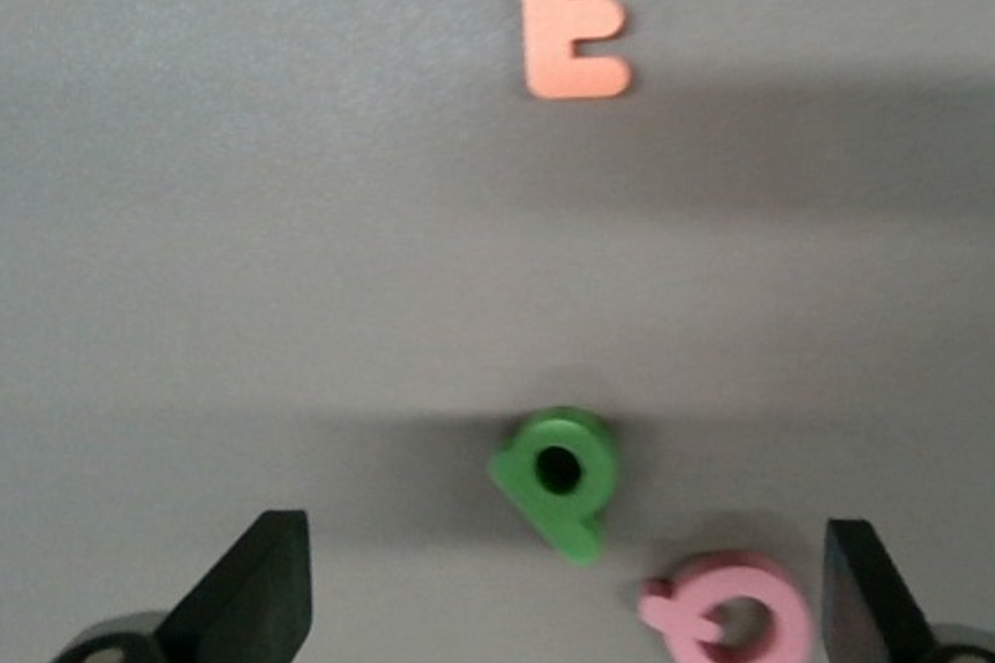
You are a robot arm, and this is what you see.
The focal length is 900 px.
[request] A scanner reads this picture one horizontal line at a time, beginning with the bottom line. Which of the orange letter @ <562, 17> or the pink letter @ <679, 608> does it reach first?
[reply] The pink letter
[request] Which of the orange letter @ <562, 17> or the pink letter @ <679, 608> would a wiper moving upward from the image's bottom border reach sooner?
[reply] The pink letter
